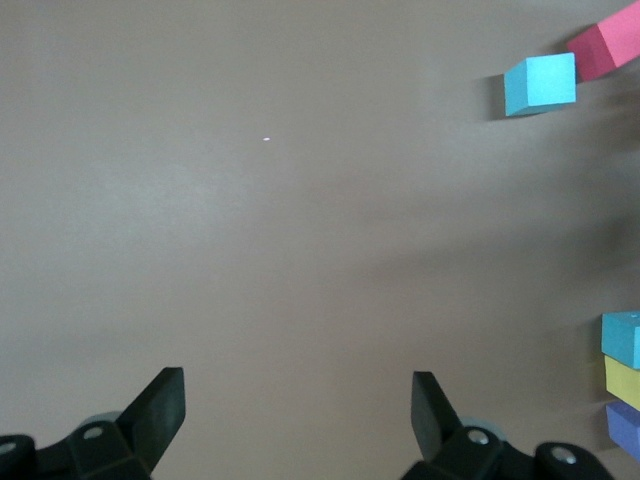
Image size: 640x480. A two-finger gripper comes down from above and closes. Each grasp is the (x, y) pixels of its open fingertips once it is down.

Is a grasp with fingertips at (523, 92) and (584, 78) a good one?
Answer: No

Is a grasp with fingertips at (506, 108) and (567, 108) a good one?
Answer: Yes

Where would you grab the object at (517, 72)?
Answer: [[531, 121], [536, 53]]

